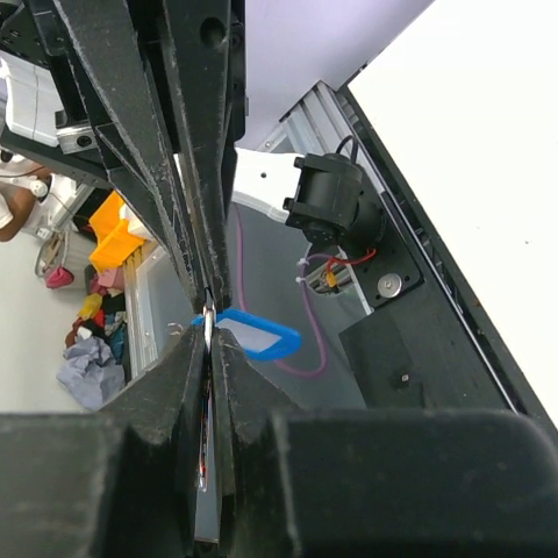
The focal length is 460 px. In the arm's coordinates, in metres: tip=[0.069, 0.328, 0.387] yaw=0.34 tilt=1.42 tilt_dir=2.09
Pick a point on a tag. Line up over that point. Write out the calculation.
Tag: pixel (266, 340)
Spot straight below the gripper: (282, 357)
Offset right in the picture ≈ -0.001 m
Offset up in the picture ≈ 0.006 m
Picture right, in the arm's axes = (cos(yaw), sin(yaw)) = (cos(0.34), sin(0.34)) = (0.943, 0.333)
Picture up, in the arm's axes = (-sin(yaw), cos(yaw)) = (-0.333, 0.943)
Move = offset right × picture right + offset up × picture up = -0.001 × (0.943, 0.333) + 0.006 × (-0.333, 0.943) = (-0.003, 0.005) m
New position = tip + move = (0.069, 0.328) + (-0.003, 0.005) = (0.066, 0.333) m
Length of the move = √((-0.003)² + 0.005²) = 0.006 m
Already lined up (within 0.02 m)? 0.006 < 0.02, so yes
